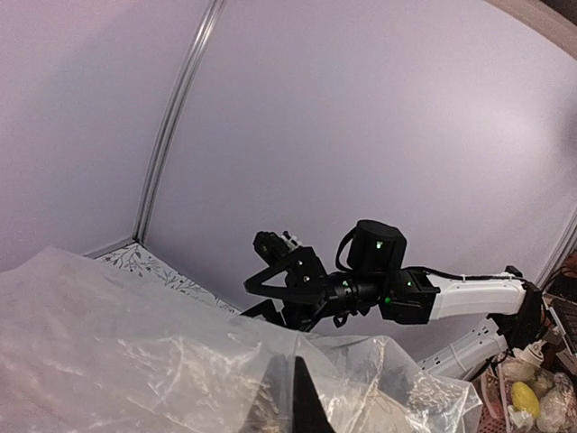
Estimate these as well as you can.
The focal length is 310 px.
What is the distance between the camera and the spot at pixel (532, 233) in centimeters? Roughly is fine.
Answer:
approximately 55 centimetres
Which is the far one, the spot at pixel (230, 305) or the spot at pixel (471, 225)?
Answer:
the spot at pixel (230, 305)
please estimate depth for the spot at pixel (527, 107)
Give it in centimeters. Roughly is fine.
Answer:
approximately 50 centimetres
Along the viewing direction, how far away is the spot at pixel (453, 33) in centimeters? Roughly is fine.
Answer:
approximately 53 centimetres
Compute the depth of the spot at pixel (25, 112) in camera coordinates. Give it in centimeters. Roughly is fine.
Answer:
approximately 37 centimetres
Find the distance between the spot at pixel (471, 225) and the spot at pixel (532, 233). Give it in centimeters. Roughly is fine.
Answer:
approximately 16 centimetres
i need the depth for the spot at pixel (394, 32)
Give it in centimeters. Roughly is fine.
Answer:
approximately 57 centimetres
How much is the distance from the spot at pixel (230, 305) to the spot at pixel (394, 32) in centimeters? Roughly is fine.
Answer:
approximately 79 centimetres
